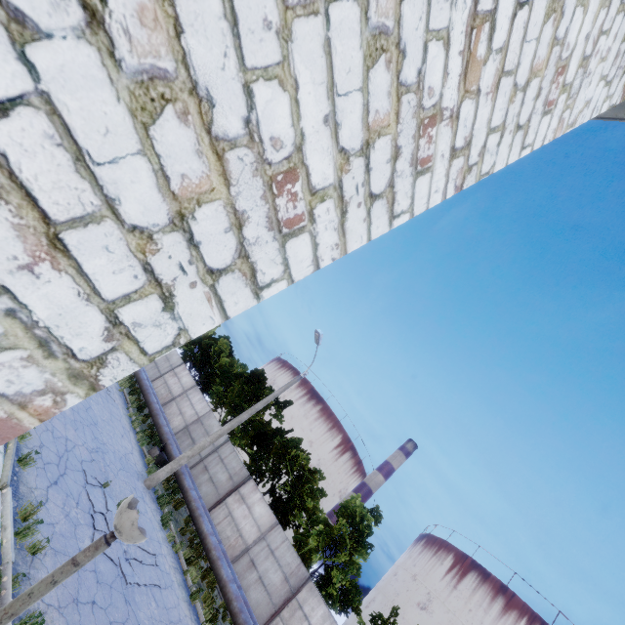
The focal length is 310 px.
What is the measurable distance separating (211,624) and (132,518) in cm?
1447

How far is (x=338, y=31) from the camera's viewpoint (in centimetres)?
158

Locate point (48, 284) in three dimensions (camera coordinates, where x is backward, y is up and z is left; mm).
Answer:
(-1343, 120, 1135)

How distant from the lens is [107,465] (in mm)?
11352

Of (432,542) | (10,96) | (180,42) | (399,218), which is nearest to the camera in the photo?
(10,96)

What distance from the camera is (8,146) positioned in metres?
1.08

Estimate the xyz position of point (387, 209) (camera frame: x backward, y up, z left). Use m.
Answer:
(-2.45, 0.81, -0.59)

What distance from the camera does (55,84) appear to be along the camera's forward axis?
3.55ft

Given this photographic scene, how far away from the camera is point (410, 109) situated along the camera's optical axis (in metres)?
2.12

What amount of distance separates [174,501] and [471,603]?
72.4m

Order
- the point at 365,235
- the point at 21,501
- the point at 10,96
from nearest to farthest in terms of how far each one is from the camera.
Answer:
the point at 10,96 < the point at 365,235 < the point at 21,501

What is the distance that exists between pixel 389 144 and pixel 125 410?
2008 centimetres

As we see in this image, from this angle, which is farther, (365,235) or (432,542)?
(432,542)

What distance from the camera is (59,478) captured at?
8.16 m

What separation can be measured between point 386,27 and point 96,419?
15.6 m

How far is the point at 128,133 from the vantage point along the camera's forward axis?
4.15ft

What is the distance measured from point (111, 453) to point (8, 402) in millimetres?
13620

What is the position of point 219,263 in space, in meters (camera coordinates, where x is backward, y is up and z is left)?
(-1.79, 0.28, 0.53)

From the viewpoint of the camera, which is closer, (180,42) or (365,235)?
(180,42)

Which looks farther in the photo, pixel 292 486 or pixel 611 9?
pixel 292 486

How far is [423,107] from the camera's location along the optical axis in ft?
7.15

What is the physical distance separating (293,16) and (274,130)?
46 cm

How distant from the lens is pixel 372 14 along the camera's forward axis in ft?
5.40
